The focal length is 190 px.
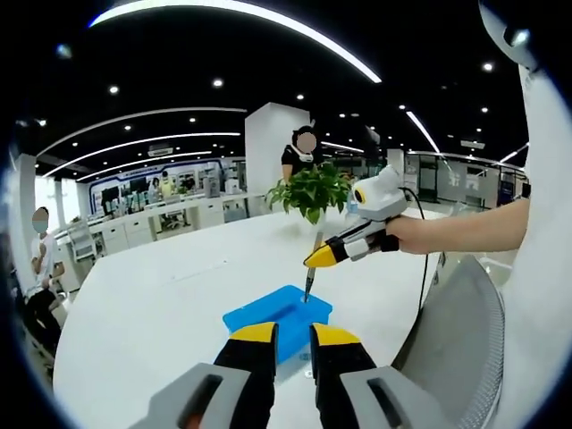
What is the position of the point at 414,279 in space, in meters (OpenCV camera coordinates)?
(0.339, 0.137, 0.459)

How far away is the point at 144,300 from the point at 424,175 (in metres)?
6.51

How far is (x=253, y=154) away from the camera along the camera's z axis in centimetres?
349.0

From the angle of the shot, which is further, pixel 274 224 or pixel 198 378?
pixel 274 224

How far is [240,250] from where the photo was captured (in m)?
0.74

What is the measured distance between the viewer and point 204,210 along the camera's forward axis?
8.381 ft

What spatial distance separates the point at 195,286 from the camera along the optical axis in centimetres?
47.4

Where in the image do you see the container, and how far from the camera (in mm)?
[278,316], 365 mm

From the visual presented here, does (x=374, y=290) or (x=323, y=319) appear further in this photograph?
(x=374, y=290)

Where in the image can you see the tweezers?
(310, 278)

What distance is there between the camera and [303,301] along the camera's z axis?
14.52 inches

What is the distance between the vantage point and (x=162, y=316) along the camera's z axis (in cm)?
33.3

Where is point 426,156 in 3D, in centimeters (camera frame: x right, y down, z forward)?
(403.1, -234.9, 451.4)

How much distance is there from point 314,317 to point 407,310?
0.696 ft

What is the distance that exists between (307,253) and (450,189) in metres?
5.98

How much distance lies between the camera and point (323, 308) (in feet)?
1.08

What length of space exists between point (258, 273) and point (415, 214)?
1275 millimetres

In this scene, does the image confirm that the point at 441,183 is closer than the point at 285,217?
No

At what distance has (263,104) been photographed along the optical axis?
3.05 meters
